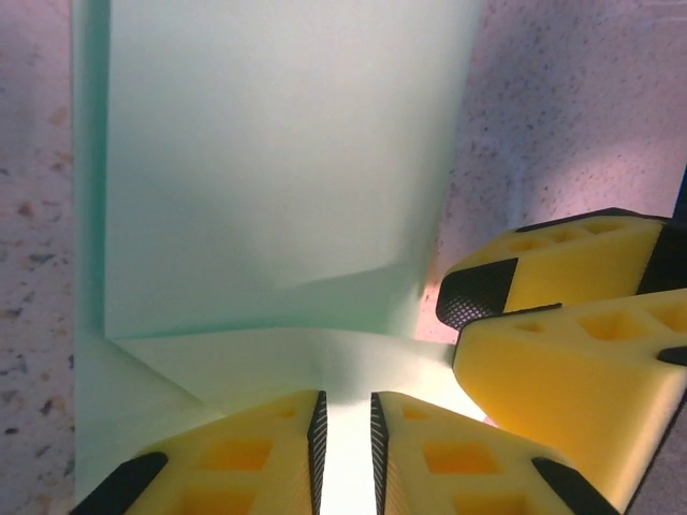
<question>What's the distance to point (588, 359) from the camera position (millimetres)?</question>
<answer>approx. 73 millimetres</answer>
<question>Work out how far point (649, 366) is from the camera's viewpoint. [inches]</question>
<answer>approx. 2.6 inches</answer>
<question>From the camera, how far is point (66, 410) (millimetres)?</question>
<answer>approx. 71 millimetres</answer>
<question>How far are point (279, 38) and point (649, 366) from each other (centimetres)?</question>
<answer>approx. 8.7 centimetres</answer>
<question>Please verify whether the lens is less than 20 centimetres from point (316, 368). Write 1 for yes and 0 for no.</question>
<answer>1</answer>
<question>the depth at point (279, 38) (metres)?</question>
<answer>approx. 0.081 metres</answer>
